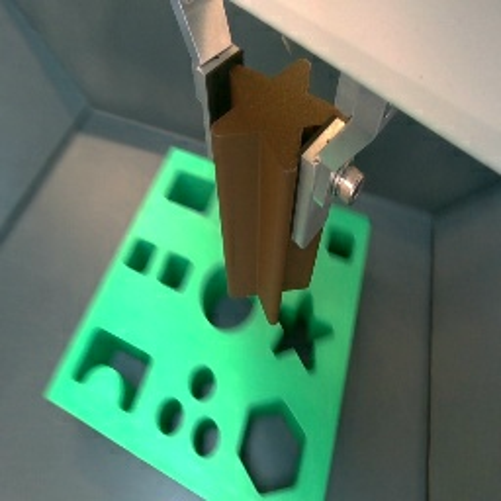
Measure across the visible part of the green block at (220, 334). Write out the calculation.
Physical size ~ 23.0 cm
Endpoints: (99, 291), (346, 379)
Apparent size = sqrt((346 - 99)**2 + (379 - 291)**2) = 262 px
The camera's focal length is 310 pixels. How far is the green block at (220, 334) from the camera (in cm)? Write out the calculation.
Depth = focal length * physical size / apparent size = 310 * 23.0 / 262 = 27.2 cm
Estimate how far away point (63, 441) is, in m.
0.284
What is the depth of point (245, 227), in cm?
14.6
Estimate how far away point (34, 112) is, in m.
0.418
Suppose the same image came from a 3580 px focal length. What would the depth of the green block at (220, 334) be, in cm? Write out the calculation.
Depth = focal length * physical size / apparent size = 3580 * 23.0 / 262 = 314.3 cm
